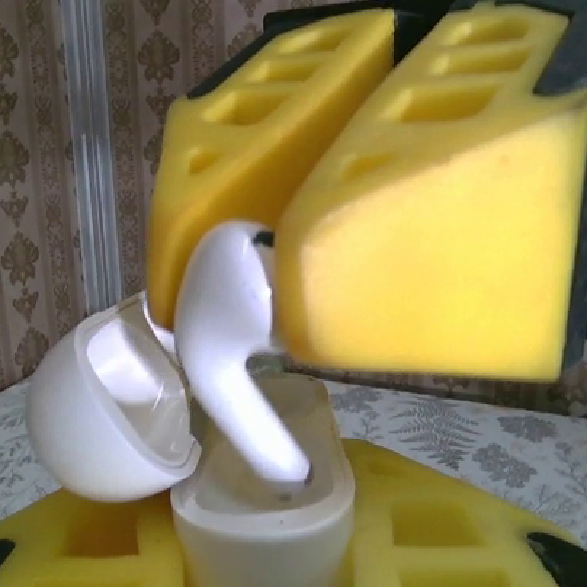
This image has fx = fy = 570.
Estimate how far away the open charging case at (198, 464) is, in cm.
6.0
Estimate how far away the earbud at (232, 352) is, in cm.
6.1
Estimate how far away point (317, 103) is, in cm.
7.9
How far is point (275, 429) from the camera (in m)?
0.061
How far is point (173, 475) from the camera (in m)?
0.059
